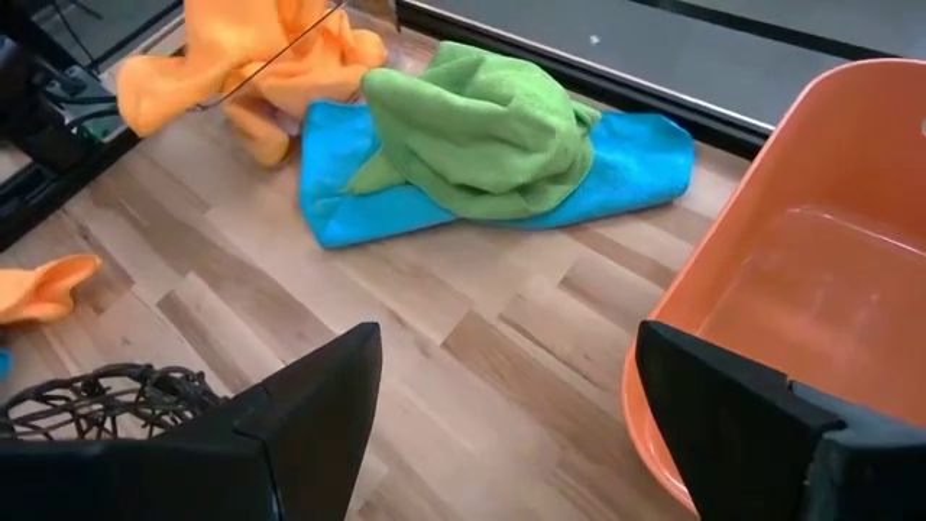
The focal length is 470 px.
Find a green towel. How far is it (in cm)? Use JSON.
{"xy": [483, 128], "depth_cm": 35.4}
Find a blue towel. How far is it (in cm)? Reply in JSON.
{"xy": [638, 178], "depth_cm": 38.7}
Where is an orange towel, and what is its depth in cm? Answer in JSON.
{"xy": [36, 288], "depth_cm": 42.8}
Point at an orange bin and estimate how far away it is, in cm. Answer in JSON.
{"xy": [799, 288], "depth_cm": 32.8}
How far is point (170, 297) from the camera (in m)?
0.438
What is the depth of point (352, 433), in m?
0.086
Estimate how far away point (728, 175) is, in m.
0.388
